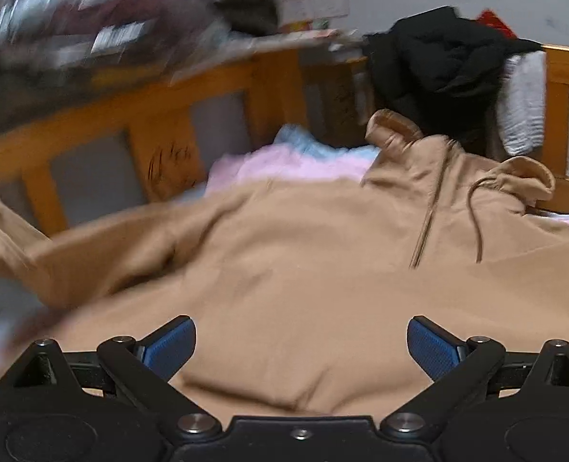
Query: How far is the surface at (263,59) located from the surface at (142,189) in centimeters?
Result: 36.0 centimetres.
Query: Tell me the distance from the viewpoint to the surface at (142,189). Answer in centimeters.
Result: 59.4 centimetres.
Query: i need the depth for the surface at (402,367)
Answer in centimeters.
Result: 27.0 centimetres.
